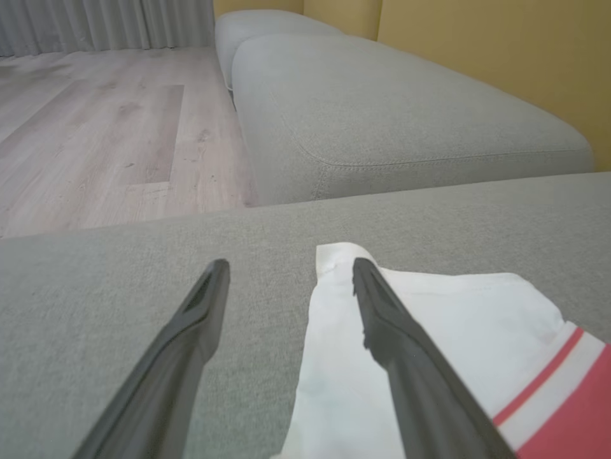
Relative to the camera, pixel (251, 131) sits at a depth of 78.3 centimetres.
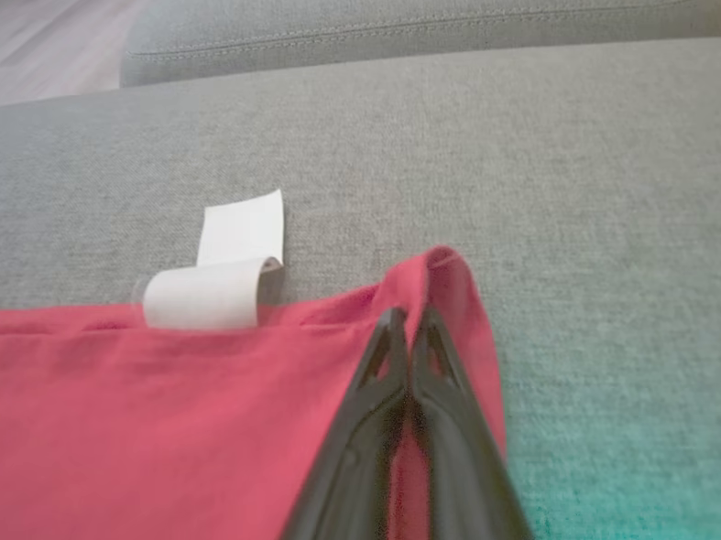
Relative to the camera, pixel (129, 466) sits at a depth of 9.6 centimetres.
